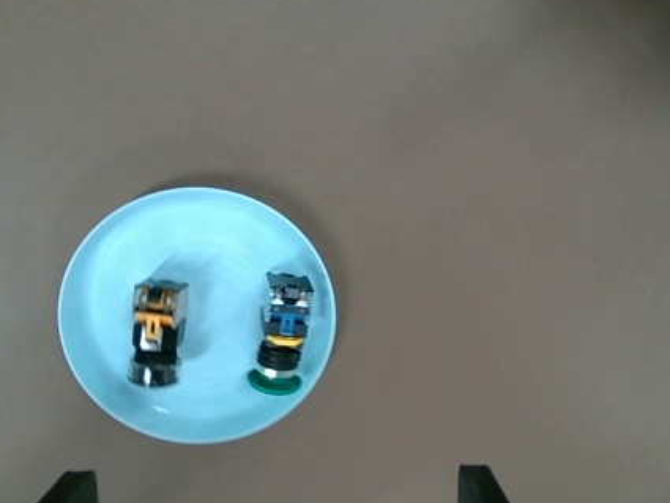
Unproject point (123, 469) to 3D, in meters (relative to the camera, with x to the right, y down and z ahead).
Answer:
(-0.159, 0.164, 0.453)

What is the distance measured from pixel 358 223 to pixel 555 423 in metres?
0.234

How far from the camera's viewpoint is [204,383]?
0.442m

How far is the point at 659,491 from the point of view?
0.523m

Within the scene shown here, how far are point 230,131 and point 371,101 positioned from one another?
95mm

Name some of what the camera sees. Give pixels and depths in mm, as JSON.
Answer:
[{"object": "light blue plate", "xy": [204, 412], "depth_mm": 446}, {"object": "orange switch", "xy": [158, 328], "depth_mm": 389}]

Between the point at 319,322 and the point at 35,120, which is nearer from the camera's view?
the point at 35,120

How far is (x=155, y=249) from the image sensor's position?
0.412m

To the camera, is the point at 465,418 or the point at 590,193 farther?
the point at 465,418

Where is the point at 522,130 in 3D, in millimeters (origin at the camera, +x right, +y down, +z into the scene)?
(129, -84, 425)

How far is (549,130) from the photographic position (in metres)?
0.428

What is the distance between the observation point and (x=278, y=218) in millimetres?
401

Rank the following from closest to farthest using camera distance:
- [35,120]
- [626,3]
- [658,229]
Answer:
1. [35,120]
2. [626,3]
3. [658,229]

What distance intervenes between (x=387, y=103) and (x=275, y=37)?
3.33 inches

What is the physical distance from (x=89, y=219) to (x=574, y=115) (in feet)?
1.113

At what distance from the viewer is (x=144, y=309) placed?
38.7 cm

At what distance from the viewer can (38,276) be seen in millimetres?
408

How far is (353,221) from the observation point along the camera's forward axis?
0.426 metres
